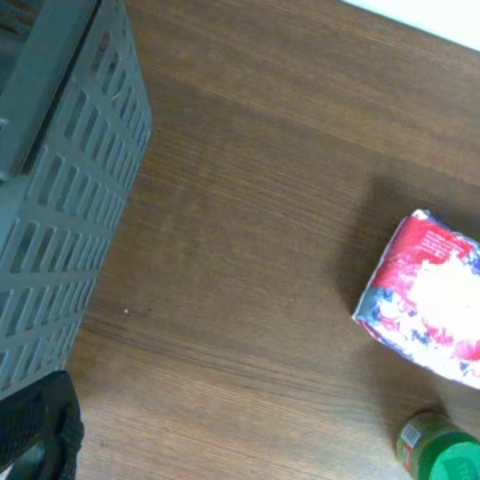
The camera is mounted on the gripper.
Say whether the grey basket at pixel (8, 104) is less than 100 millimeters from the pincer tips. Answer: No.
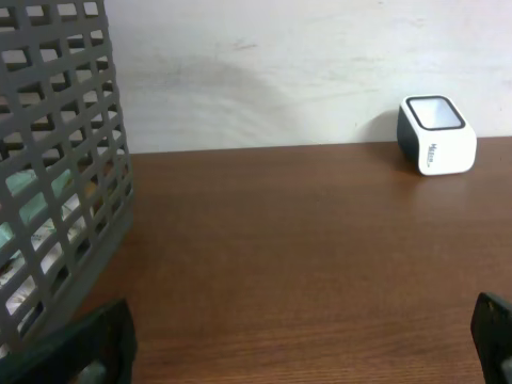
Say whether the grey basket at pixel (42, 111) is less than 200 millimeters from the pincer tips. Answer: No.
